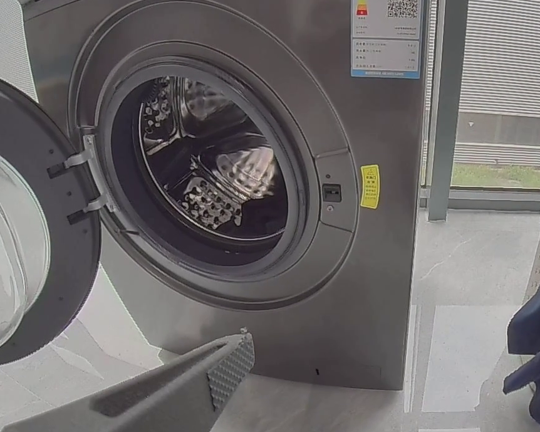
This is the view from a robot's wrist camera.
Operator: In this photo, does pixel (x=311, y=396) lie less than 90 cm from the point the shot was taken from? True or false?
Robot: true
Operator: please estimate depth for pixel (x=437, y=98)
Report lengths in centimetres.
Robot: Roughly 80.6 cm.
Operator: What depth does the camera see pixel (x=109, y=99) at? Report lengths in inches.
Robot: Pixel (x=109, y=99) sits about 17.1 in away.
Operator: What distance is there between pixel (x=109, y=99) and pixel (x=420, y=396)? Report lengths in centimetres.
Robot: approx 73.1 cm
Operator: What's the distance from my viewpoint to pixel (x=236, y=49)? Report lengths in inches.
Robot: Pixel (x=236, y=49) sits about 12.9 in away.
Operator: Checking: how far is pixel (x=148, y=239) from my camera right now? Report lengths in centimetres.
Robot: About 55.7 cm from the camera.
